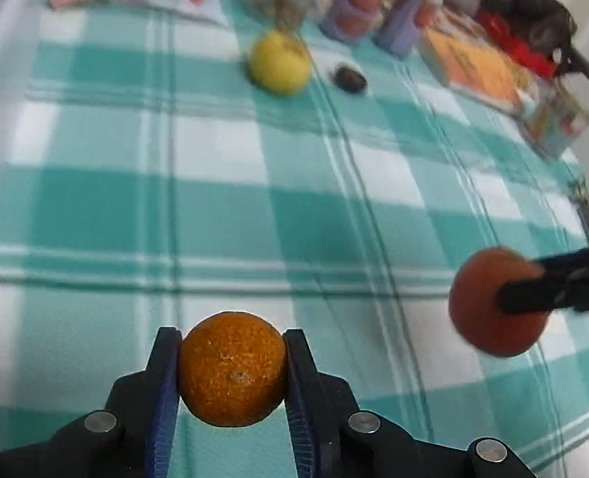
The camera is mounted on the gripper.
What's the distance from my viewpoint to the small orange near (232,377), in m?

~0.101 m.

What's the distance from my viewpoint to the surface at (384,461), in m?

~0.067 m.

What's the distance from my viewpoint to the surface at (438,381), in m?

~0.307 m.

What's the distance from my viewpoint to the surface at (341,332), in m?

~0.298 m.

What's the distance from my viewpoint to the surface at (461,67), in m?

~0.647 m.

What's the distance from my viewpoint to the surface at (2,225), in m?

~0.236 m.

